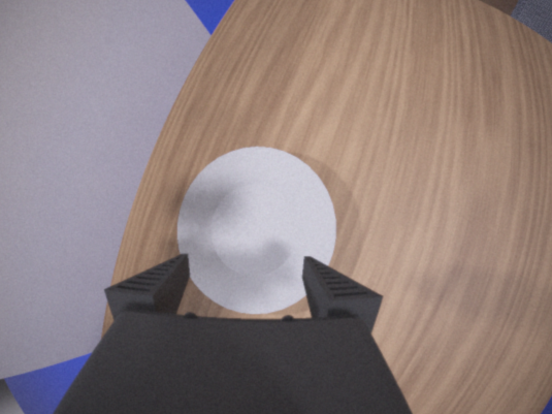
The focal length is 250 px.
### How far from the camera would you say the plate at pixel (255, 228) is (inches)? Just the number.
8.7

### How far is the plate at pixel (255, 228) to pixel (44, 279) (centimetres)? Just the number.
49.6

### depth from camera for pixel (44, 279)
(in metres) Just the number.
0.344

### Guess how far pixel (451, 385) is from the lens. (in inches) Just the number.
6.2

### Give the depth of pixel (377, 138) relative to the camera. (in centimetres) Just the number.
20.8

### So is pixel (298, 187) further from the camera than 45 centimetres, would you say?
no

